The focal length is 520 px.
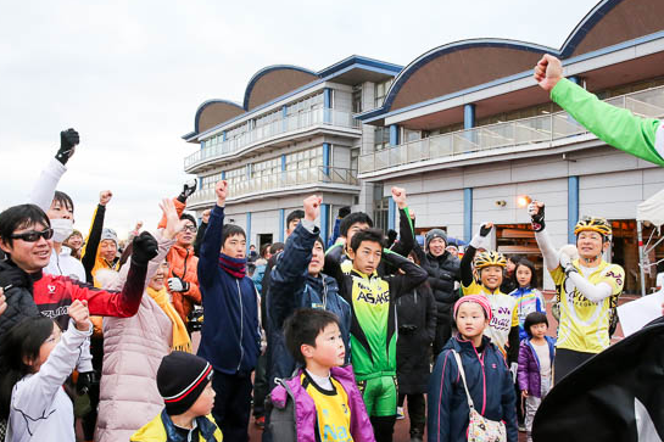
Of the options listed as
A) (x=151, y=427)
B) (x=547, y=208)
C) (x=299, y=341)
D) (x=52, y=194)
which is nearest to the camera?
(x=151, y=427)

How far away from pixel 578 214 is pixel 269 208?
20552 millimetres

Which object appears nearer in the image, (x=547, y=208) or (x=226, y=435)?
(x=226, y=435)

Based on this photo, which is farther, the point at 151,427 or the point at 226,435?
the point at 226,435

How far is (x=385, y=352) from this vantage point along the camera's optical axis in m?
4.19

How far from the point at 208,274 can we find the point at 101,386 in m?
1.27

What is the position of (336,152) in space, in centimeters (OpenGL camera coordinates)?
(28, 402, -3055)

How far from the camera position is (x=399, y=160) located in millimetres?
23499

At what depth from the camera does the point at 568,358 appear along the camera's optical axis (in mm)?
4476

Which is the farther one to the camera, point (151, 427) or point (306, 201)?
point (306, 201)

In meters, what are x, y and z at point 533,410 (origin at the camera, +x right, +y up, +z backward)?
(2.22, -2.09, -5.74)

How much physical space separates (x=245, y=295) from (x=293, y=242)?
4.64 feet

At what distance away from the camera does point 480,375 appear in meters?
3.71

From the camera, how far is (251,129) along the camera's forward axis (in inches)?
1484

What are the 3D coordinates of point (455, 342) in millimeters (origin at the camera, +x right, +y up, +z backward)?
(903, -893, -3816)

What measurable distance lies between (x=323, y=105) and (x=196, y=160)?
16.8m

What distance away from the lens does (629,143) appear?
2.10 meters

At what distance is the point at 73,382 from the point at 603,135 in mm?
3981

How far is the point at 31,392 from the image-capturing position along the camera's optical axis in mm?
2680

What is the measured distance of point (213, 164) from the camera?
4156cm

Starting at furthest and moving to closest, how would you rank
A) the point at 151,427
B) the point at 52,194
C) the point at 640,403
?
the point at 52,194 → the point at 151,427 → the point at 640,403

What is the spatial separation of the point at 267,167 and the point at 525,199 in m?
31.7

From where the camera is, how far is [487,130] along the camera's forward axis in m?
19.7
